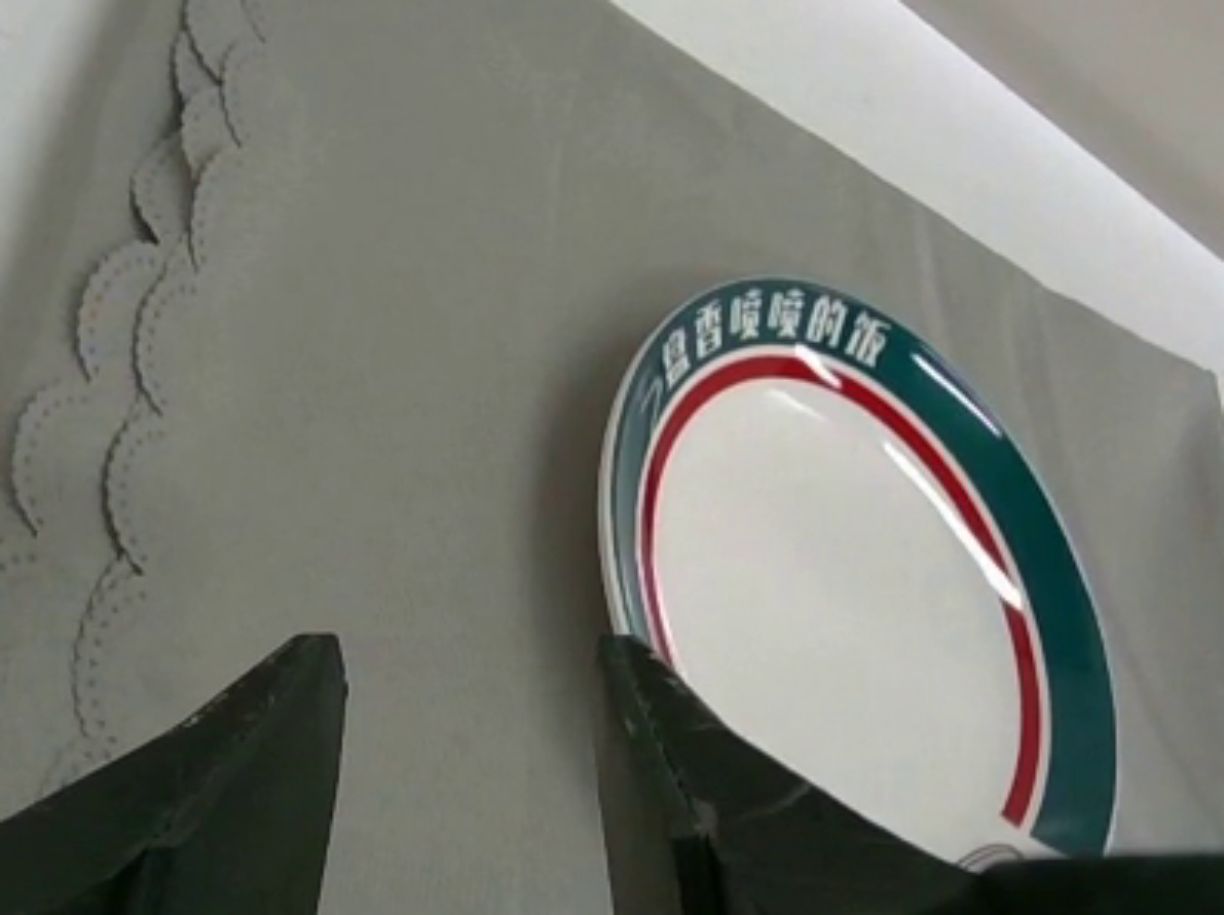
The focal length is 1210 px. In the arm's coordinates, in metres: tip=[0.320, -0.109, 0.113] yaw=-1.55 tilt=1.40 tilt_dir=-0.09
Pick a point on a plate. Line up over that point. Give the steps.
Plate: at (837, 543)
Where the gripper would land: (205, 829)
Offset right in the picture: about 0.174 m
Offset up in the picture: about 0.103 m
Picture right, in the arm's axes = (cos(yaw), sin(yaw)) = (cos(-1.55), sin(-1.55)) = (0.021, -1.000)
Picture up, in the arm's axes = (-sin(yaw), cos(yaw)) = (1.000, 0.021)
Move = offset right * picture right + offset up * picture up = 0.174 * (0.021, -1.000) + 0.103 * (1.000, 0.021) = (0.107, -0.172) m
New position = tip + move = (0.320, -0.109) + (0.107, -0.172) = (0.427, -0.281) m
Distance to move = sqrt(0.107^2 + (-0.172)^2) = 0.203 m
Lined up to begin with (within 0.02 m)? 0.203 >= 0.02, so no
